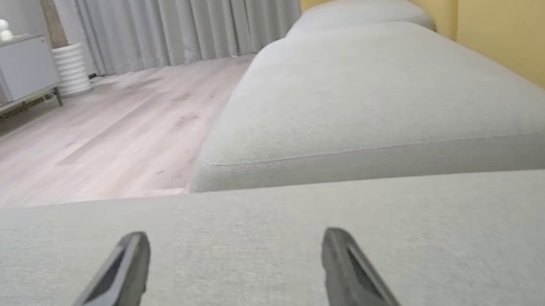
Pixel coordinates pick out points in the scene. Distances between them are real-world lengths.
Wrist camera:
1. Tell me how far it is between point (202, 179) and point (476, 208). A rough figure will do.
About 401 mm.
2. For point (202, 179) and point (476, 208), whose distance to the camera is larger?
Point (202, 179).
3. Can you tell me whether point (273, 262) or point (211, 121) is closer to the camera?
Point (273, 262).
4. Tell me if point (427, 153) is nearer to the camera than 300 mm. True or false?
False.
5. Point (104, 80) — depth? A rough figure will do.
About 3817 mm.
